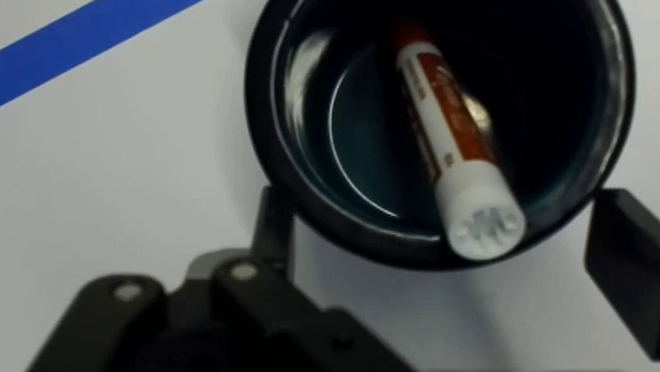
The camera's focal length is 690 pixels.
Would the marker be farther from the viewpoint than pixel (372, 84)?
No.
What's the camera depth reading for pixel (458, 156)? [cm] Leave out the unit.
18
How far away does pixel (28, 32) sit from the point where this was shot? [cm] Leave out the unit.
30
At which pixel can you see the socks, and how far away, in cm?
Socks not found.
